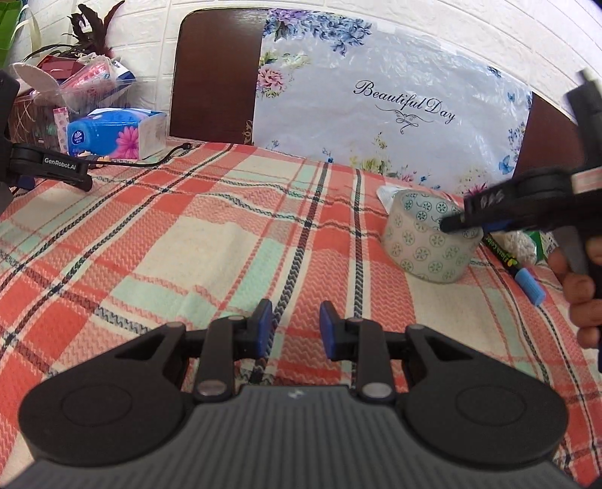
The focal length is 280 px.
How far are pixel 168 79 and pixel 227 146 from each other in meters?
0.20

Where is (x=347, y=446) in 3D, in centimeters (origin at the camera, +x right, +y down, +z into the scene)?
(1.0, 3.8, 4.2)

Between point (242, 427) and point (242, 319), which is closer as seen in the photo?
point (242, 427)

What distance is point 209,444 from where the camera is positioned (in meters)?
0.04

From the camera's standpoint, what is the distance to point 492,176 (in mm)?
391

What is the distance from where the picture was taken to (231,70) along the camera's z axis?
0.39 m

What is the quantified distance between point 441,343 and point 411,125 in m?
0.40

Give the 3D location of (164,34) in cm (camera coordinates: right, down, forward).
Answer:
(-23.9, -38.8, 37.6)

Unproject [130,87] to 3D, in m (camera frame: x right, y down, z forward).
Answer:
(-0.314, -0.300, 0.417)

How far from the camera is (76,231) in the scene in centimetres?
18.3

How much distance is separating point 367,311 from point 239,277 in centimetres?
8.4

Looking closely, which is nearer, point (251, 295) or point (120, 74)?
point (251, 295)

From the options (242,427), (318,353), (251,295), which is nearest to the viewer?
(242,427)

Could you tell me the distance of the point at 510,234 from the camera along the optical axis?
0.23m

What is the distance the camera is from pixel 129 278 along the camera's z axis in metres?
0.16

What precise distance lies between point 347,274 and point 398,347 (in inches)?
4.20

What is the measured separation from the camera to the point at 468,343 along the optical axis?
151 mm

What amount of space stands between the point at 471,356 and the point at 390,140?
0.40 meters

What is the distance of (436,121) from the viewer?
37.0 cm

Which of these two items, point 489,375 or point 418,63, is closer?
point 489,375

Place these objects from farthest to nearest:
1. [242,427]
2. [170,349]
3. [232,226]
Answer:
[232,226] → [170,349] → [242,427]

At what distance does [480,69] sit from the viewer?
310 millimetres

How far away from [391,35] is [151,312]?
455mm
